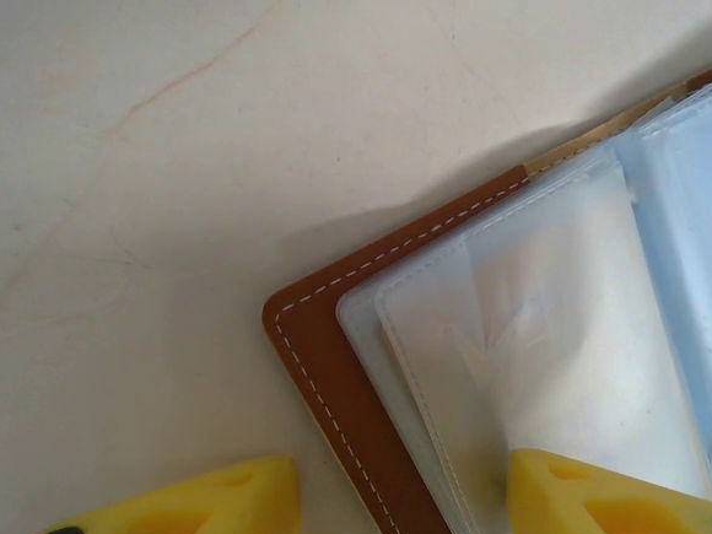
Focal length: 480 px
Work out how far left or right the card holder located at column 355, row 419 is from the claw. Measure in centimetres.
0.8 centimeters to the left
